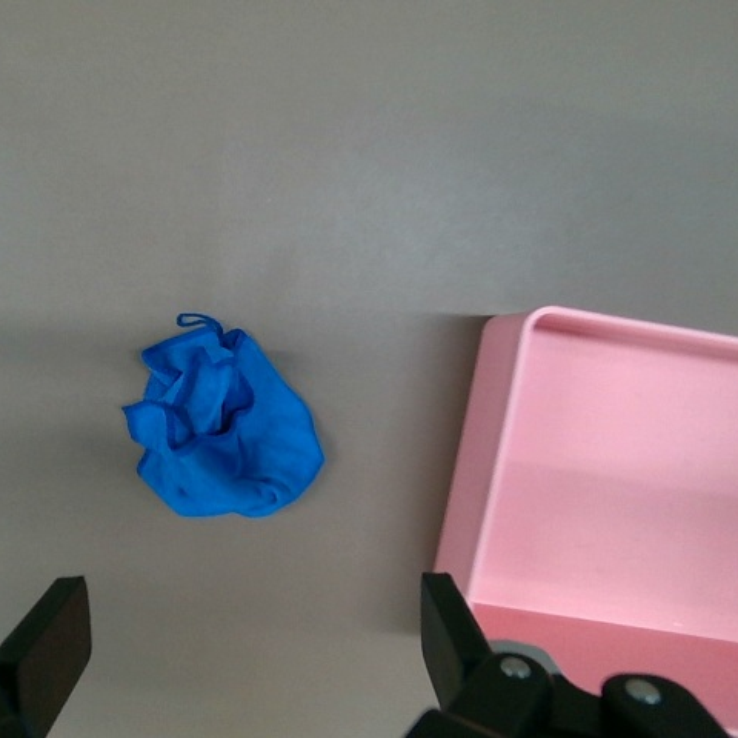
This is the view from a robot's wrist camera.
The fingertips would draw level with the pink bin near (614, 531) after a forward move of 27.3 cm.
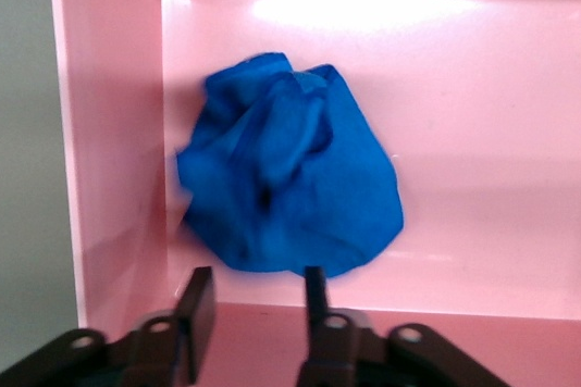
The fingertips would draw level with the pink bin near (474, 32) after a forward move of 10.0 cm.
